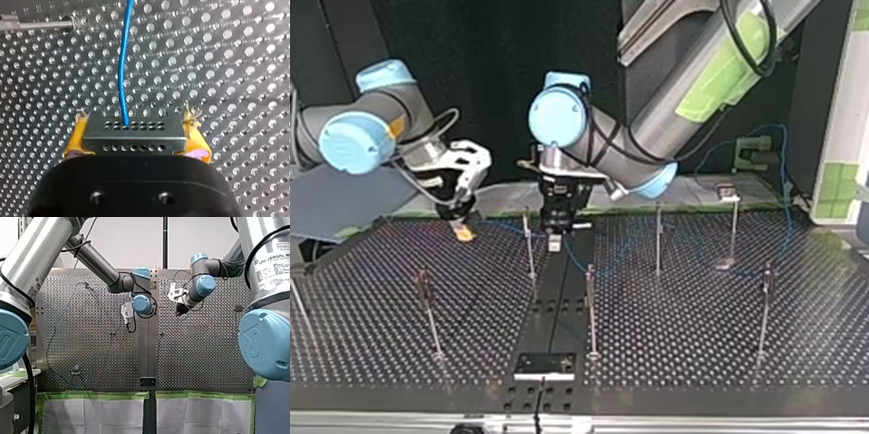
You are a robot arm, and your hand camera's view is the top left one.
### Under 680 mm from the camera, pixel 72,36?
Yes.

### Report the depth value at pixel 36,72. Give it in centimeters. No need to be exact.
37

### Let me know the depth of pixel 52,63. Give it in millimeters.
356

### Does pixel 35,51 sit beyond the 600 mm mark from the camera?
No.

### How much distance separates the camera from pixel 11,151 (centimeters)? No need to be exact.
43

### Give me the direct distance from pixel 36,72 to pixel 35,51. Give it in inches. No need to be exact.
1

